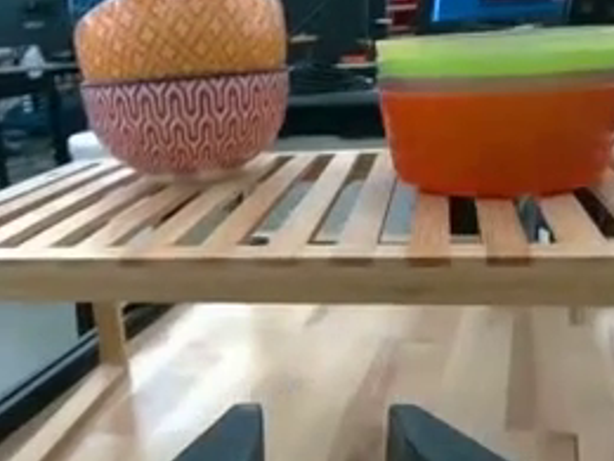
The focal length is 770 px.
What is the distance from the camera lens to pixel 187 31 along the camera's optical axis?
38.5 centimetres

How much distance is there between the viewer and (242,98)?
1.331 ft

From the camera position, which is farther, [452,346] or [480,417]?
[452,346]

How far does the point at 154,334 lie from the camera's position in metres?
0.663

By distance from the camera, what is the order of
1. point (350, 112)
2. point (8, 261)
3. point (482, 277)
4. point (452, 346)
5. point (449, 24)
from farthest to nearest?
point (350, 112) > point (449, 24) > point (452, 346) > point (8, 261) > point (482, 277)

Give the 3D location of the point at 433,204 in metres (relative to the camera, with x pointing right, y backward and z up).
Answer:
(0.053, -0.330, 0.010)

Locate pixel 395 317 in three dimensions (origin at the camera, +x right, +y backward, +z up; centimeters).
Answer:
(7.6, -66.6, -7.7)

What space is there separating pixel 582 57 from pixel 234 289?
6.75 inches

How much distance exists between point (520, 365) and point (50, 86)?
169.31 inches

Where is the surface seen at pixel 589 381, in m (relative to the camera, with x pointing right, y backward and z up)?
(0.194, -0.534, -0.105)

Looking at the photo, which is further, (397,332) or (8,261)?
(397,332)

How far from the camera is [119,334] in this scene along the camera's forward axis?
596 mm

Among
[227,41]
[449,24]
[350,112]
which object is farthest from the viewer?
[350,112]

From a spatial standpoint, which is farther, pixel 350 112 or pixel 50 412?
pixel 350 112

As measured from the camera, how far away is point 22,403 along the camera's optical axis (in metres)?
0.518

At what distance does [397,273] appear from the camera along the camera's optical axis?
0.262 meters

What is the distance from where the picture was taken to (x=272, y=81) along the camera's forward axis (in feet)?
1.391

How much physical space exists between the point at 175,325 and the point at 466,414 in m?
0.293

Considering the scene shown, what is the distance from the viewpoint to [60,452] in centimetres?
47.4

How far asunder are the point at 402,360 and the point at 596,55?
312 mm

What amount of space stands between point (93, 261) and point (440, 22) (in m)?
0.833

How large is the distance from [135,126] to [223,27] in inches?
2.64

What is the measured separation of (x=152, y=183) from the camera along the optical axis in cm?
43.3
